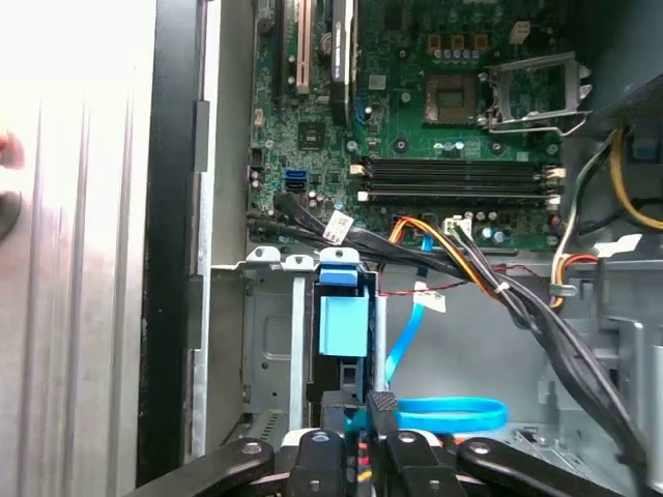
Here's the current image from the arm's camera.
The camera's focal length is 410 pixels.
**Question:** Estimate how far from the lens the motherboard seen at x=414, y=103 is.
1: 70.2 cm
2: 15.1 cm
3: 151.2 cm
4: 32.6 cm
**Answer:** 4

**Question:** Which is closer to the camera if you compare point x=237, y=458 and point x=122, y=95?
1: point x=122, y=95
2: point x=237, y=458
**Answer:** 2

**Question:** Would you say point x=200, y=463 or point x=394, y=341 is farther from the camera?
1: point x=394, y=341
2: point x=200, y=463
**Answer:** 1

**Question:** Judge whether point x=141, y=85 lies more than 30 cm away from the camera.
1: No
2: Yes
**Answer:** 2

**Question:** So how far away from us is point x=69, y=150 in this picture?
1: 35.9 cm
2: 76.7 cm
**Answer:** 1

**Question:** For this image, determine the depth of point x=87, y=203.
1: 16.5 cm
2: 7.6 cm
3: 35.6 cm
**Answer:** 3

